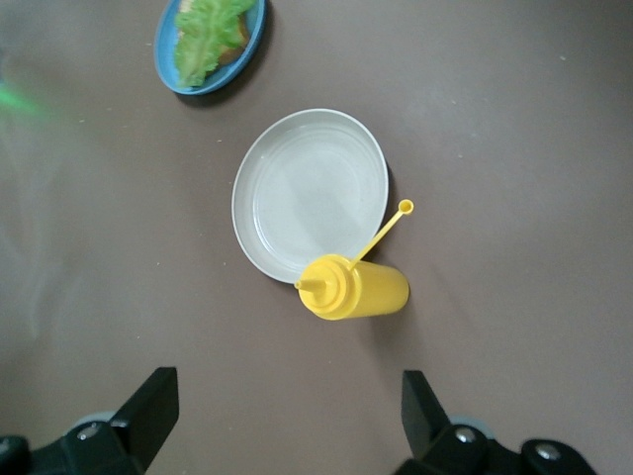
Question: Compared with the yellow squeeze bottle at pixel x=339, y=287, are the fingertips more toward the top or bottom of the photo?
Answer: The fingertips are nearer the bottom of the photo than the yellow squeeze bottle at pixel x=339, y=287.

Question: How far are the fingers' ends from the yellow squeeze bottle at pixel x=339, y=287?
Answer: Estimated at 4.0 inches.

